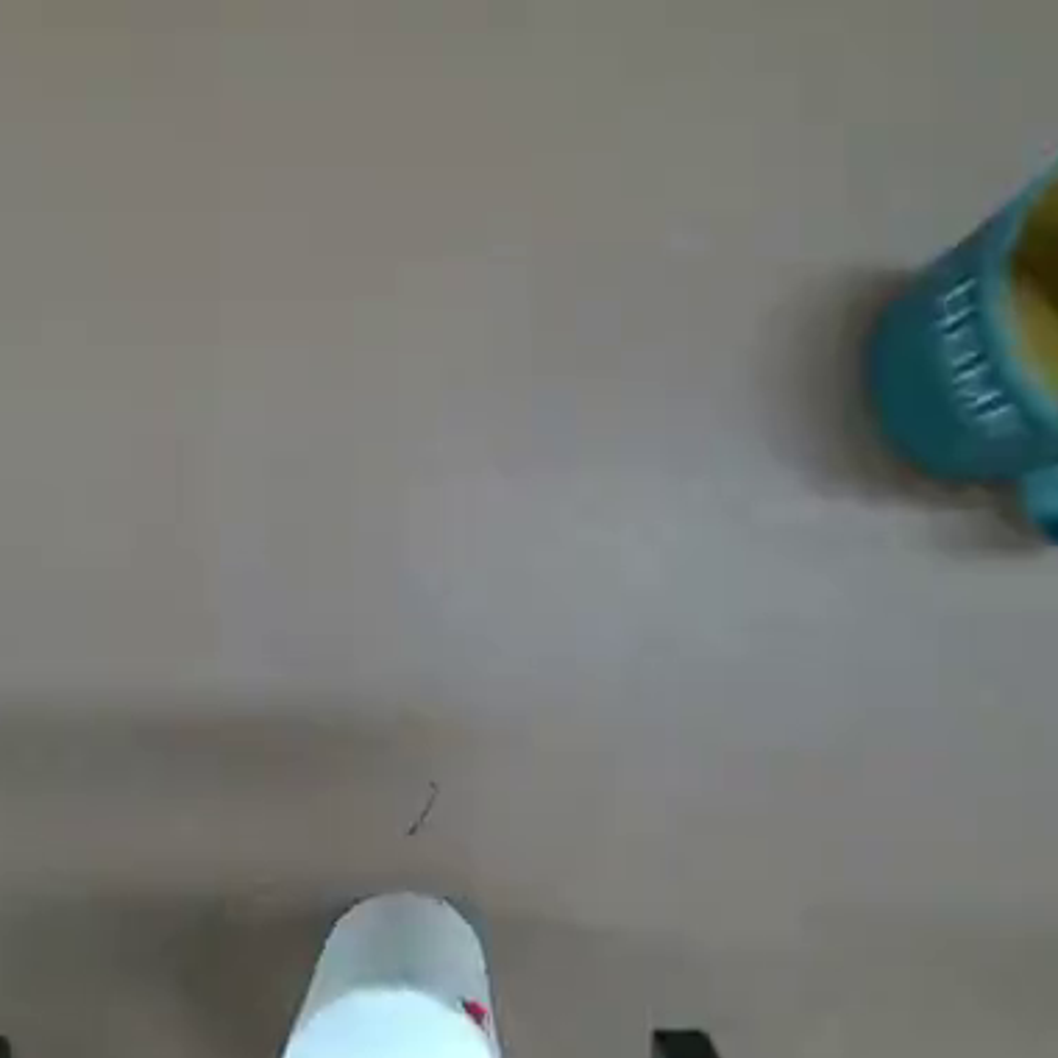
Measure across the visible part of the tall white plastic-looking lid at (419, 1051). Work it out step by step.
Real size ~ 5.6 cm
Edges: (282, 1051), (499, 1051)
Size in the image = 499 - 282 = 217 px
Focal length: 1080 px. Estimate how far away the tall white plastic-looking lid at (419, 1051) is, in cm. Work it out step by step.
Depth = focal length * real size / size in the image = 1080 * 5.6 / 217 = 27.9 cm
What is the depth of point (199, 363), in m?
0.383
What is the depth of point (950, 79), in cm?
37.1
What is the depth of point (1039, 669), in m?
0.372
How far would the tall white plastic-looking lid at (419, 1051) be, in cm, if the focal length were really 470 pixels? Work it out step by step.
Depth = focal length * real size / size in the image = 470 * 5.6 / 217 = 12.1 cm
